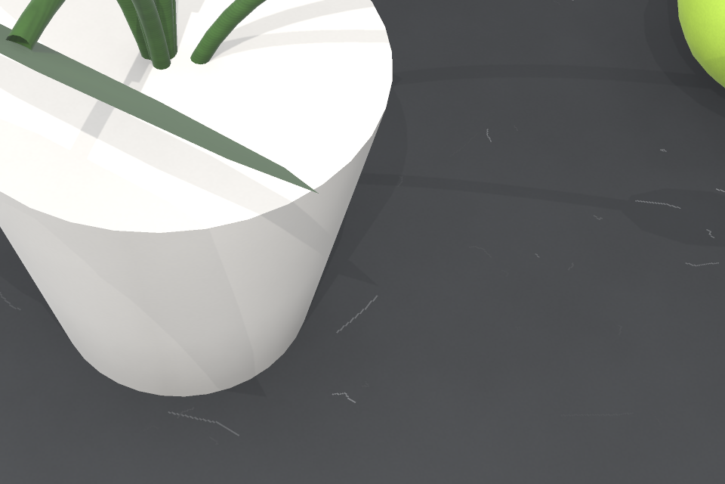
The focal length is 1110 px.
The range from the camera to the spot at (240, 426) is 28.9 cm.
Measured in 3D, the distance from the spot at (240, 426) to the spot at (621, 54) is 19.4 cm.
Along the camera's viewing axis, the spot at (723, 184) is 35.5 cm out.
Seen from the camera, the spot at (587, 338) lies at a depth of 31.5 cm.
The distance between the lens and the spot at (239, 278) is 23.9 cm.
The distance from the camera to the spot at (128, 150) is 22.5 cm.
Seen from the camera, the spot at (176, 117) lies at a depth of 16.2 cm.
Relative to the camera, the spot at (621, 54) sits at a depth of 38.8 cm.
